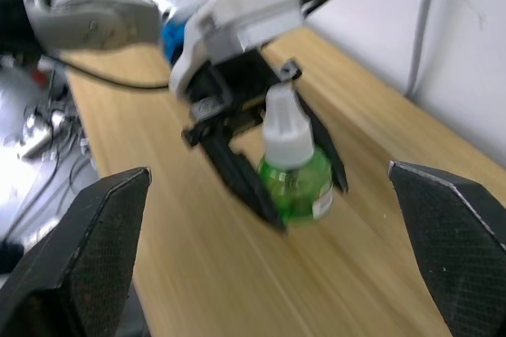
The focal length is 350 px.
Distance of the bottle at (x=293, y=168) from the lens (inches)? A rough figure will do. 8 inches
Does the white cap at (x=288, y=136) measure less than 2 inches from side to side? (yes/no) yes
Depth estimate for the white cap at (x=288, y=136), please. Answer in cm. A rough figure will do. 18 centimeters
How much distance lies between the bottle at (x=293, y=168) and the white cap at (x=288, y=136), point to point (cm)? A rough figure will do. 2 centimeters
